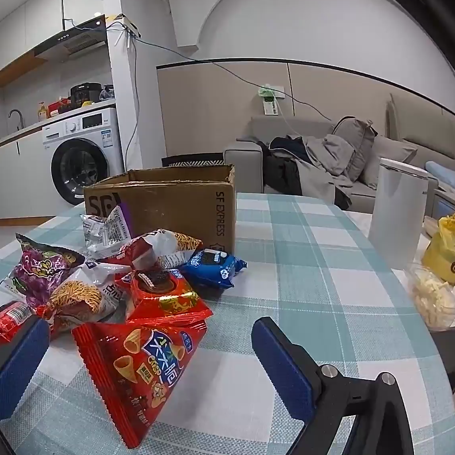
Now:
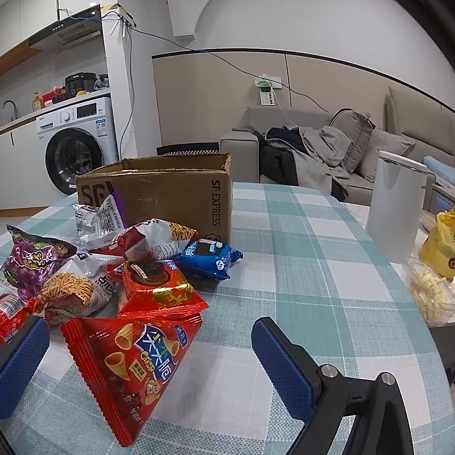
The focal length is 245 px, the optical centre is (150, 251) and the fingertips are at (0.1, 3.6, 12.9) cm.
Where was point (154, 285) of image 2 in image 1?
[161, 293]
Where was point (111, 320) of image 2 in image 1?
[120, 325]
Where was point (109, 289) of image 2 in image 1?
[117, 297]
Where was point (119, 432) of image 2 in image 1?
[126, 434]
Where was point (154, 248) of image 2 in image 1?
[160, 257]
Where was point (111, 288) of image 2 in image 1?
[119, 297]
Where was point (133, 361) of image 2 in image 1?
[140, 364]
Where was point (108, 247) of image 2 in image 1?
[116, 257]
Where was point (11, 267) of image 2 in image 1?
[20, 275]
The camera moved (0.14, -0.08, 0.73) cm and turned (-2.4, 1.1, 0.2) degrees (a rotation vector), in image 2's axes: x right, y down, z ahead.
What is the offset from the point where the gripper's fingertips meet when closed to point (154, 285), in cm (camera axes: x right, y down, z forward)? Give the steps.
In image 1: (161, 293)
Lens distortion: small
Corrected for the turn = (161, 293) rotated by (2.4, -1.1, -0.2) degrees = (156, 282)
Shift in y = 282 - 285 = -3 px, too small to triangulate
Depth ≈ 17.7 cm
Right of the camera = (x - centre x) · depth / focal length = (154 - 150) · 17.7 / 245 = 0.3 cm
Down from the camera = (y - centre y) · depth / focal length = (285 - 251) · 17.7 / 245 = 2.5 cm
From the fingertips = (right, down, depth) - fingertips = (0.3, 2.5, 17.7) - (0.1, 3.6, 12.9) = (0.2, -1.1, 4.8) cm
Between the fingers? no
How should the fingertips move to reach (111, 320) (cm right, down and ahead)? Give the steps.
In image 1: (120, 325)
Lens distortion: small
Corrected for the turn = (120, 325) rotated by (2.4, -1.1, -0.2) degrees = (116, 314)
Shift in y = 314 - 320 = -6 px, too small to triangulate
Depth ≈ 12.4 cm
Right of the camera = (x - centre x) · depth / focal length = (111 - 150) · 12.4 / 245 = -2.0 cm
Down from the camera = (y - centre y) · depth / focal length = (320 - 251) · 12.4 / 245 = 3.5 cm
From the fingertips = (right, down, depth) - fingertips = (-2.0, 3.5, 12.4) - (0.1, 3.6, 12.9) = (-2.1, -0.1, -0.5) cm
Between the fingers? maybe
